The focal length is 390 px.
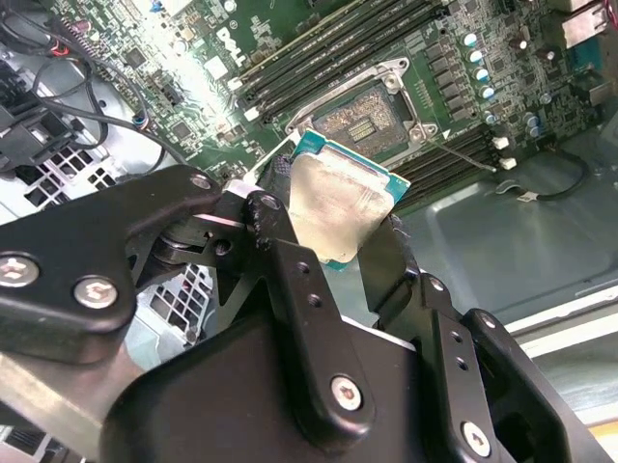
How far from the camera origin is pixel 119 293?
0.06 meters

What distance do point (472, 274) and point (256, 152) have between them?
186mm

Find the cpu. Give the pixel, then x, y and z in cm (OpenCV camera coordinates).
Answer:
(338,203), at (1.2, -1.0, 14.7)

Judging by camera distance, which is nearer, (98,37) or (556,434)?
(556,434)

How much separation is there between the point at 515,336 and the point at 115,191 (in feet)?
0.69

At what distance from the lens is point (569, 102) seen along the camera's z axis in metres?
0.28

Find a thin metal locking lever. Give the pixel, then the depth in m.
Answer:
[463,154], 0.305 m

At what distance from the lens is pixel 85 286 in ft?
0.20

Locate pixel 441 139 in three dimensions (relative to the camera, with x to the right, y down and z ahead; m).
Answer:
(0.106, -0.071, 0.301)

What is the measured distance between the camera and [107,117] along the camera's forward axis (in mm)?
281

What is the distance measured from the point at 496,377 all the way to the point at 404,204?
24.2 cm

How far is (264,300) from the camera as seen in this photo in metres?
0.09

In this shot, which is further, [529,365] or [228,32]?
[228,32]

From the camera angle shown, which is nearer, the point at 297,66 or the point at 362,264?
the point at 362,264

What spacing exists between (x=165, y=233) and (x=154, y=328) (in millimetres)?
245

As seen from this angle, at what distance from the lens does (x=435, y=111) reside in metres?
0.29

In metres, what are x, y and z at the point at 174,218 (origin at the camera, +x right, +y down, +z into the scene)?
(-0.032, -0.003, 0.091)

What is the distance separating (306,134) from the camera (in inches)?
5.35

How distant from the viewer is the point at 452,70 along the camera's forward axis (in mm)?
272
